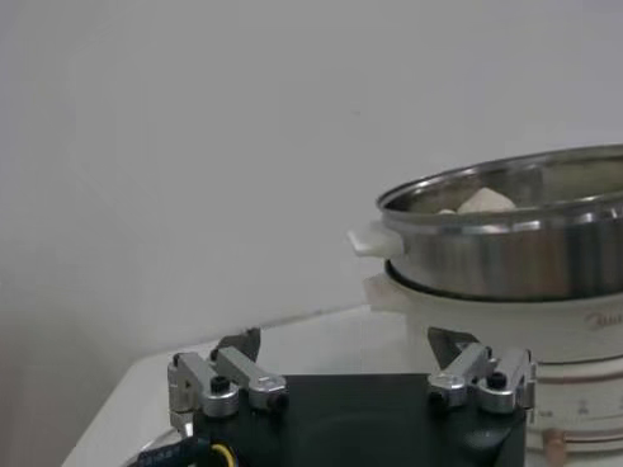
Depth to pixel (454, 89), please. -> It's 68.1 cm away.
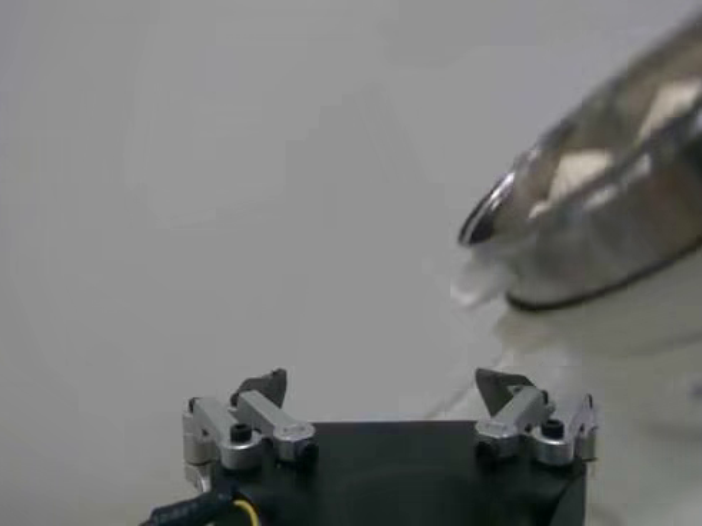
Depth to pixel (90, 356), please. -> It's 67.8 cm away.
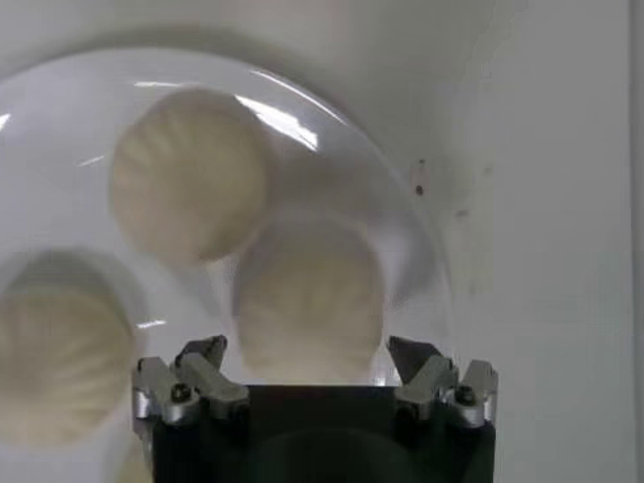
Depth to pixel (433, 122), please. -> It's 26.1 cm away.
